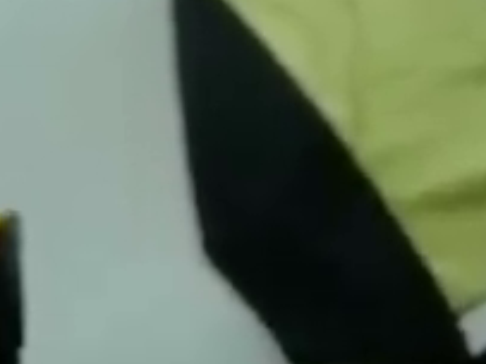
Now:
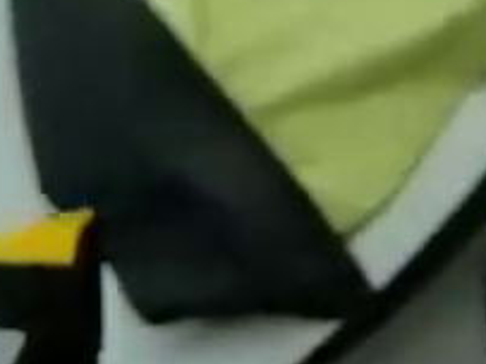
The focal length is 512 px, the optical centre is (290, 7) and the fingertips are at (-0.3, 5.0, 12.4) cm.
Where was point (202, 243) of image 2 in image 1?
[345, 307]
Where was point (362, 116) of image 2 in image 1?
[483, 220]
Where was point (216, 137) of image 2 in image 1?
[357, 218]
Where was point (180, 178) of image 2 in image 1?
[325, 250]
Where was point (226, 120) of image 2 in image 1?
[367, 205]
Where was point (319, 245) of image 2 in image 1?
[435, 318]
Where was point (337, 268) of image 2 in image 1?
[446, 338]
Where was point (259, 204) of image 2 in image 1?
[388, 278]
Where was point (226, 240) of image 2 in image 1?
[358, 306]
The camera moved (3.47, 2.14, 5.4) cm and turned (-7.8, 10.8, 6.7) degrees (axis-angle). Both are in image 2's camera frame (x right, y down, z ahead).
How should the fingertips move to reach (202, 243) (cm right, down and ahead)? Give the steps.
In image 1: (345, 307)
Lens distortion: too large to triangulate
Depth by eye ~ 18.5 cm
Right of the camera ~ -3.5 cm
Down from the camera ~ 9.3 cm
From the fingertips = (right, down, depth) - fingertips = (-3.5, 9.3, 18.5) - (-0.3, 5.0, 12.4) = (-3.2, 4.3, 6.1) cm
Is that point where the fingertips would close? no
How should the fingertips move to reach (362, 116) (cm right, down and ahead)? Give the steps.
In image 1: (483, 220)
Lens distortion: too large to triangulate
Depth by eye ~ 23.9 cm
Right of the camera = (x - centre x) * depth / focal length = (362 - 290) * 23.9 / 512 = 3.4 cm
Down from the camera = (y - centre y) * depth / focal length = (116 - 7) * 23.9 / 512 = 5.1 cm
From the fingertips = (right, down, depth) - fingertips = (3.4, 5.1, 23.9) - (-0.3, 5.0, 12.4) = (3.7, 0.1, 11.5) cm
Is that point where the fingertips would close? no
